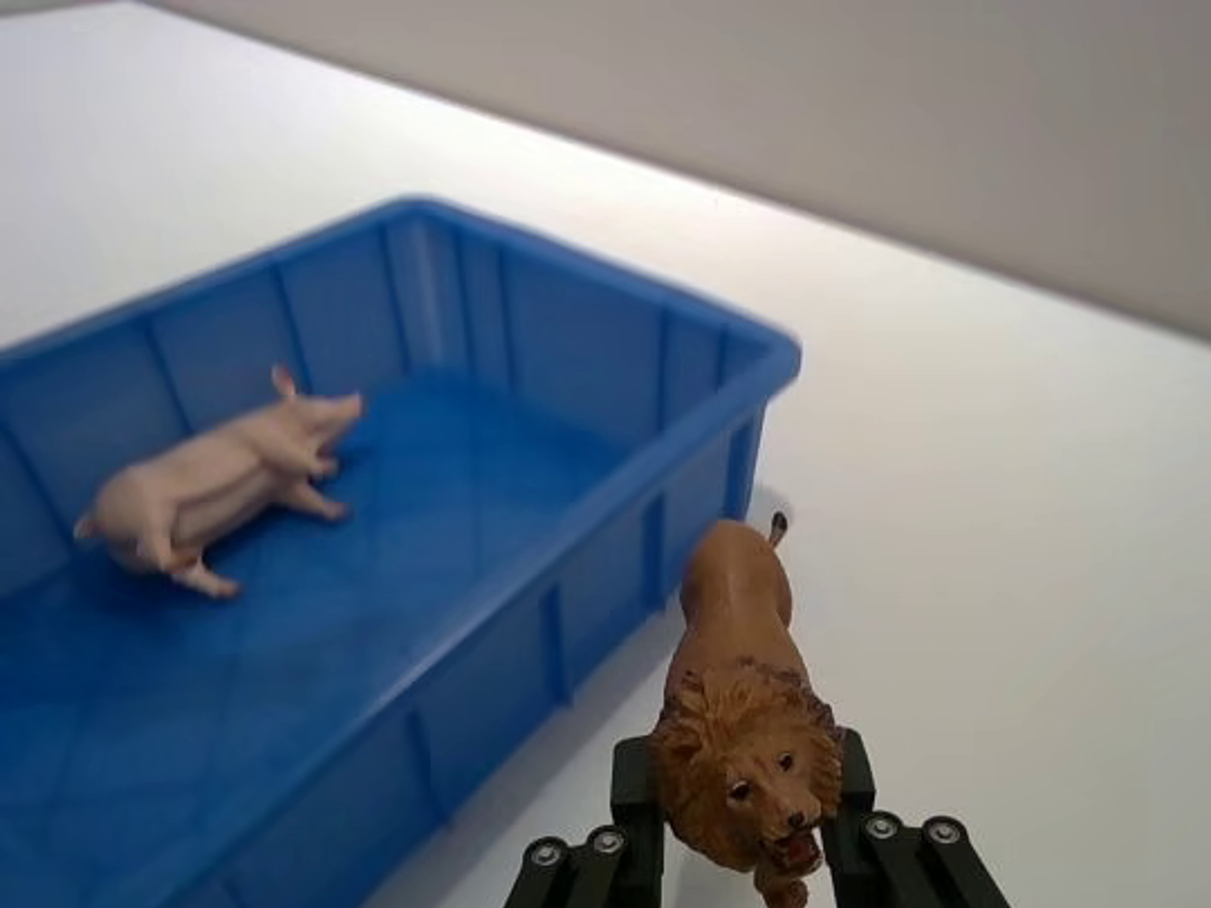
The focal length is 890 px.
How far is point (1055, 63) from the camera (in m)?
0.428
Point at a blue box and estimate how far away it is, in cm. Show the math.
Location: (752, 350)
Edges: (78, 324), (510, 754)
Apparent size = sqrt((510 - 78)^2 + (754 - 324)^2) = 610 px
True size ≈ 17.9 cm
Depth = focal length * true size / apparent size = 890 * 17.9 / 610 = 26.1 cm
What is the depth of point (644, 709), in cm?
26.1
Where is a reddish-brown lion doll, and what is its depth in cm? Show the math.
Location: (741, 707)
Edges: (658, 719), (833, 719)
Apparent size = 833 - 658 = 175 px
True size ≈ 3.1 cm
Depth = focal length * true size / apparent size = 890 * 3.1 / 175 = 15.8 cm
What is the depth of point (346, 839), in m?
0.191
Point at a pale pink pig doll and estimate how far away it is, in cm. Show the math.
Location: (214, 480)
Edges: (126, 567), (361, 410)
Apparent size = sqrt((361 - 126)^2 + (567 - 410)^2) = 283 px
True size ≈ 9.1 cm
Depth = focal length * true size / apparent size = 890 * 9.1 / 283 = 28.6 cm
